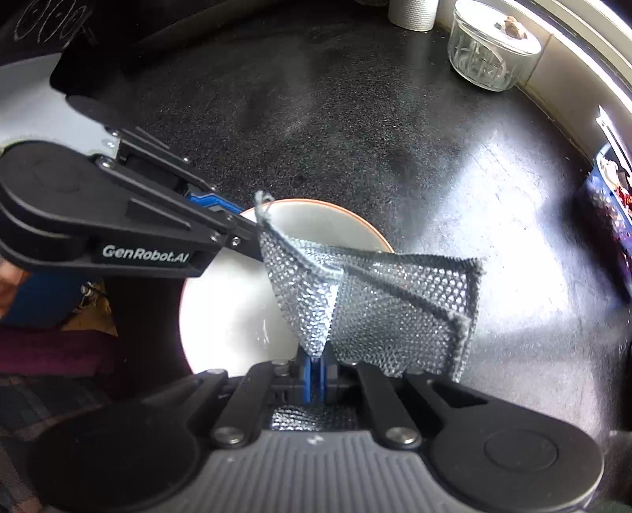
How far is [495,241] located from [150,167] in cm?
23.8

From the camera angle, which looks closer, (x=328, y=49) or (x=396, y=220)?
(x=396, y=220)

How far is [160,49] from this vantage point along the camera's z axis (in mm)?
263

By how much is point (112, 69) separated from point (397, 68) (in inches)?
18.06

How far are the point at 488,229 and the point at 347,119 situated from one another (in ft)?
0.508

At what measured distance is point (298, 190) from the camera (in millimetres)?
221

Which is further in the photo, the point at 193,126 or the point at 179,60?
the point at 179,60

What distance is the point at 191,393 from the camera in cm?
7.0

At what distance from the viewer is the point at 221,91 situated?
0.262 m

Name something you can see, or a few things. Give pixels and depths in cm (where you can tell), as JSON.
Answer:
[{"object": "white bowl", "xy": [237, 316], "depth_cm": 15.0}, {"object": "grey mesh cloth", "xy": [375, 300]}]

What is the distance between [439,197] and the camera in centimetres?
21.2

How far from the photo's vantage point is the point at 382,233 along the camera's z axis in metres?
0.207

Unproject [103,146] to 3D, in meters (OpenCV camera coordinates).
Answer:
(-0.087, -0.053, 0.088)

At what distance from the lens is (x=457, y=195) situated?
0.695 ft

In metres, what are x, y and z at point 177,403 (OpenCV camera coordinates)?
(-0.035, 0.031, 0.063)

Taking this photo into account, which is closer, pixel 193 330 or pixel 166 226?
pixel 166 226

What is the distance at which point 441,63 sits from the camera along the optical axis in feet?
0.853

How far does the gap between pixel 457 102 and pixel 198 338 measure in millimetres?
313
